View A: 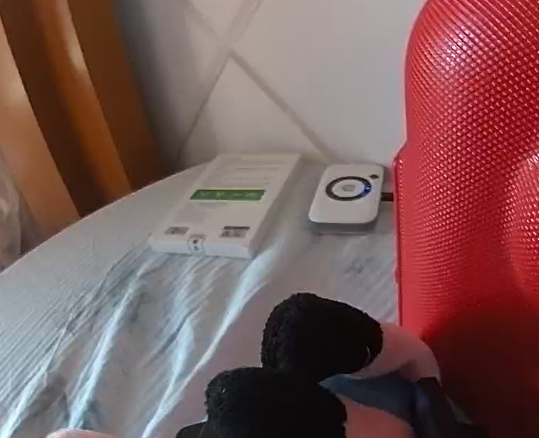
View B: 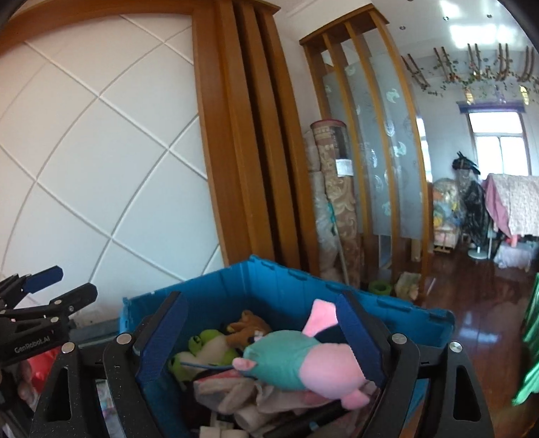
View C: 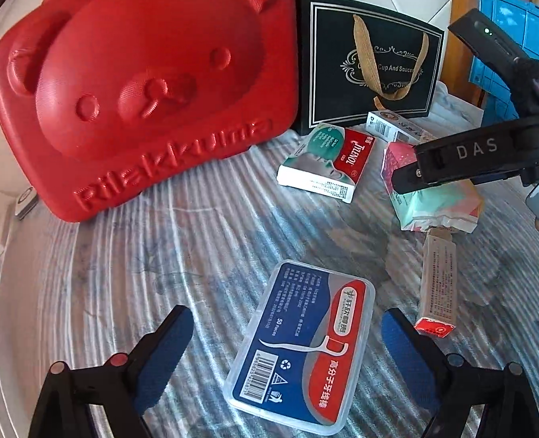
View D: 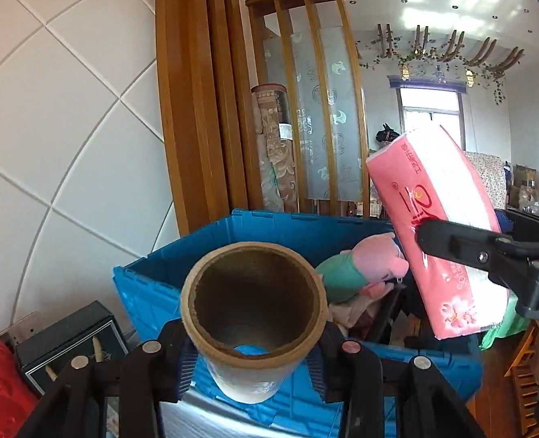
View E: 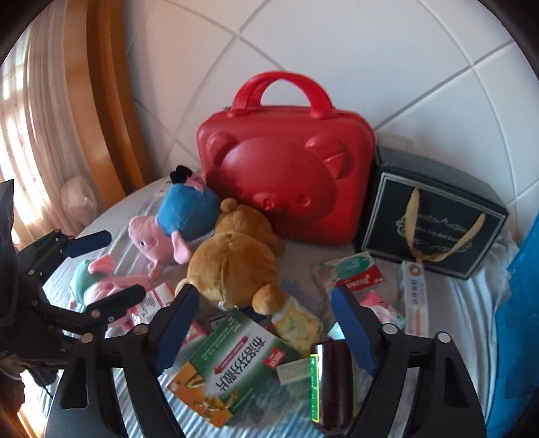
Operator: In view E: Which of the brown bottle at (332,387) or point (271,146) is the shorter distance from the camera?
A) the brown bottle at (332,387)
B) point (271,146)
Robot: A
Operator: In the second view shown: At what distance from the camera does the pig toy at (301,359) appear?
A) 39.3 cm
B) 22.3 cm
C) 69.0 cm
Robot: B
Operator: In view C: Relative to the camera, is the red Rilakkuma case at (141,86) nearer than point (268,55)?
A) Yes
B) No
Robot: A
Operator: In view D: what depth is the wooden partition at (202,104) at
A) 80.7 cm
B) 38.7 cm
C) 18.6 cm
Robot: A
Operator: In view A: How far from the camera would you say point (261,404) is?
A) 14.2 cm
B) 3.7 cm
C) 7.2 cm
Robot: C
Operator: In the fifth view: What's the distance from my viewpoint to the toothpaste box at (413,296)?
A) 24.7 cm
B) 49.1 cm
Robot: A
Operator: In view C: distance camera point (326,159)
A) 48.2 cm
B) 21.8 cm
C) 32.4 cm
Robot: B
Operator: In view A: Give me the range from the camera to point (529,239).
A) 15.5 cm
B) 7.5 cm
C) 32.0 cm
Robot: B
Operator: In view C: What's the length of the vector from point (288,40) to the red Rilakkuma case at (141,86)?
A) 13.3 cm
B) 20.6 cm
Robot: A
